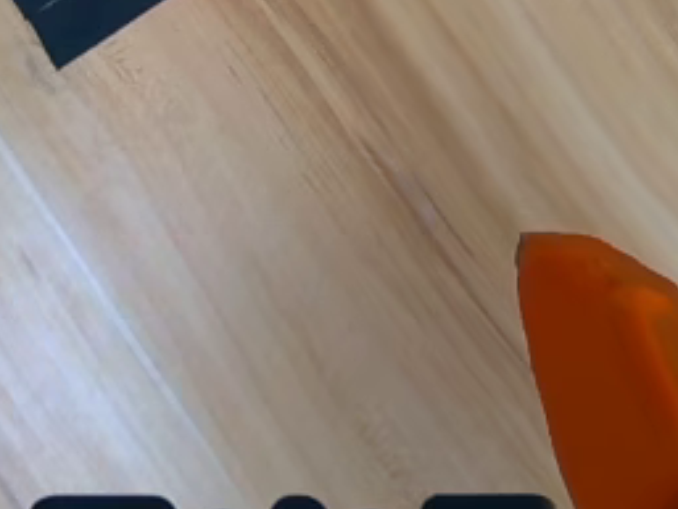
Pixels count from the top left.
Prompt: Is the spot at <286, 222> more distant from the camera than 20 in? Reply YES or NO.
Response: NO

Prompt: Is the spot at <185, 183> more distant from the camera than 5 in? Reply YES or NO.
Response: YES

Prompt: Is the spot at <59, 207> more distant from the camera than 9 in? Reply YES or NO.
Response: YES

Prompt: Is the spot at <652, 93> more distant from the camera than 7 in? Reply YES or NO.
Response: YES

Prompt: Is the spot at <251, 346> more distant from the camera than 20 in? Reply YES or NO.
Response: NO

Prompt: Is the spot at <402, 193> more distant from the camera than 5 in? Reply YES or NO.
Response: YES

